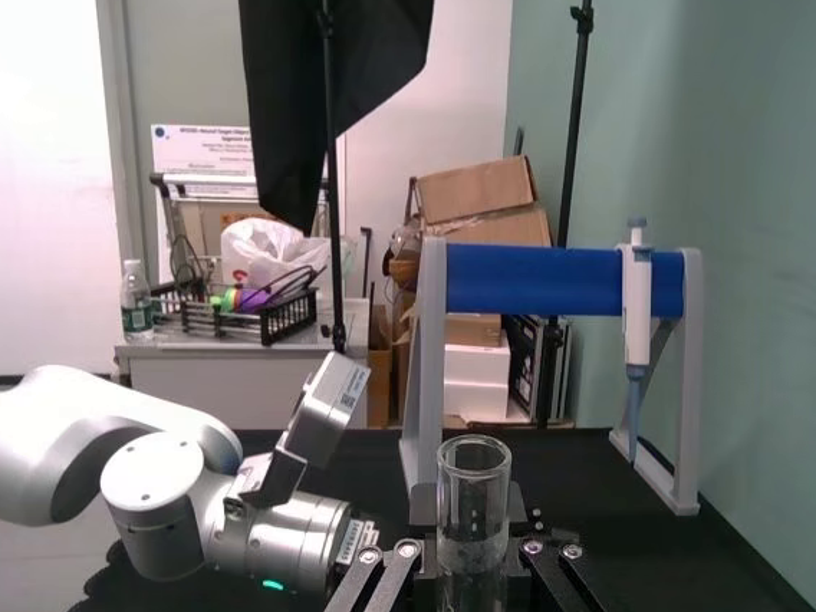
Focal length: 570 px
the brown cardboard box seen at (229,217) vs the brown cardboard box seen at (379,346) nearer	brown cardboard box seen at (229,217)
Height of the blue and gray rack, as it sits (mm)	267
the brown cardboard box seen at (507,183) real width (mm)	150
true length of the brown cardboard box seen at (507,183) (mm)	356
